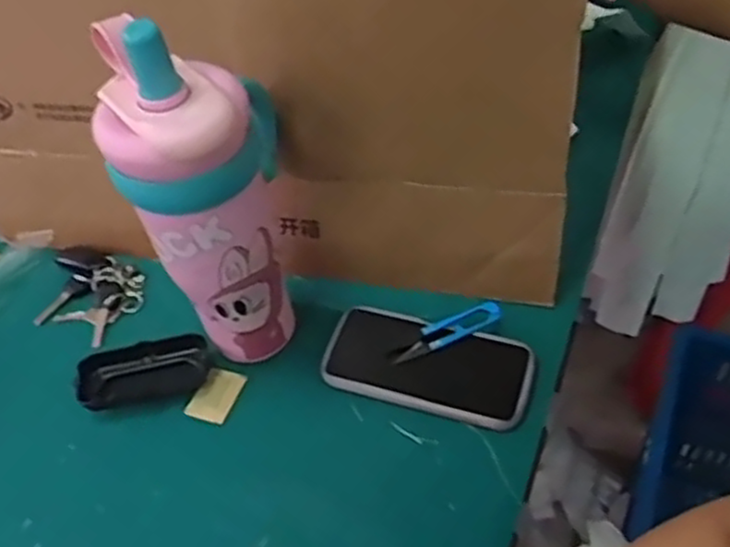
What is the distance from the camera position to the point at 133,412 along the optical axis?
0.631m

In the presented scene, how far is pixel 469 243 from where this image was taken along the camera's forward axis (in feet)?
2.138

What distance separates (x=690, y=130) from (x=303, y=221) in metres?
0.597

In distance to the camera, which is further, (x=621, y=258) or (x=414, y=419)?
(x=621, y=258)

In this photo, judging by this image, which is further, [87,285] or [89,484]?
[87,285]

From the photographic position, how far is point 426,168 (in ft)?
2.184

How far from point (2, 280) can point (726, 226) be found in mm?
897

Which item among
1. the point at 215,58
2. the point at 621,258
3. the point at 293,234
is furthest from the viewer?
the point at 621,258

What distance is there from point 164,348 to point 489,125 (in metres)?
0.345

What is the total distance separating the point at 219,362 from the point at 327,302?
11.4cm

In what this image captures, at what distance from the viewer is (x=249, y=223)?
0.538 m

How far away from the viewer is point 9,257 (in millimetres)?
767

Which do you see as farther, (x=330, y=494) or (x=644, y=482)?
(x=644, y=482)

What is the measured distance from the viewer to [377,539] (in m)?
0.543

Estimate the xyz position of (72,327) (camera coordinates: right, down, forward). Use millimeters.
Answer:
(-280, 52, 707)

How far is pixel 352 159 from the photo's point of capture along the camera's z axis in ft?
2.104

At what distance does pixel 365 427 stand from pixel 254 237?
0.605 ft

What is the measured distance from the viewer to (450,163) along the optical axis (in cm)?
65.5

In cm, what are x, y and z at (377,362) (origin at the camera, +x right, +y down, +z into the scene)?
(1.1, 7.6, 62.6)

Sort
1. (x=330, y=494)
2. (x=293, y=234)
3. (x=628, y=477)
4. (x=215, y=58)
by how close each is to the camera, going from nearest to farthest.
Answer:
(x=330, y=494) → (x=215, y=58) → (x=293, y=234) → (x=628, y=477)

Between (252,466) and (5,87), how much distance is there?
0.420 meters

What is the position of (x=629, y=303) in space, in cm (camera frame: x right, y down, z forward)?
(37.3, 4.3, 102.3)

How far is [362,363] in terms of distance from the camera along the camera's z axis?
62.5 centimetres
